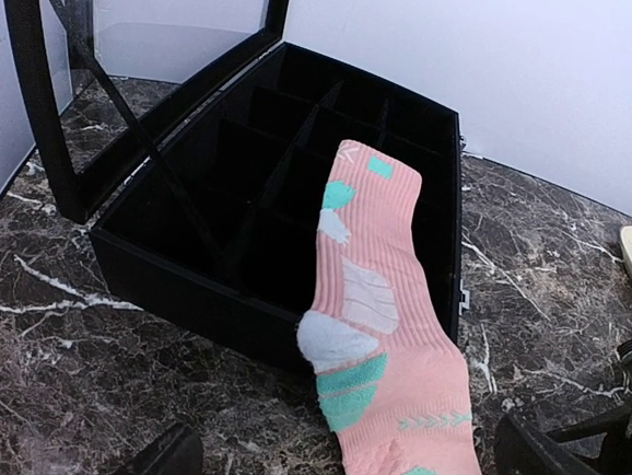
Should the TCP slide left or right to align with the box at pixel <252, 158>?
Easy: left.

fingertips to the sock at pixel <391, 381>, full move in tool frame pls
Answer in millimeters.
It's 26 millimeters right, 64 millimeters down and 89 millimeters forward in the gripper's frame.

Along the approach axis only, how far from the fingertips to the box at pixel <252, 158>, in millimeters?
It's 278 millimeters.

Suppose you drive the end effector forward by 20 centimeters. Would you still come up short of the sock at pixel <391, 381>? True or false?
false

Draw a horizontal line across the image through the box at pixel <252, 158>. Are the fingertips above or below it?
The fingertips appear below the box at pixel <252, 158> in the image.

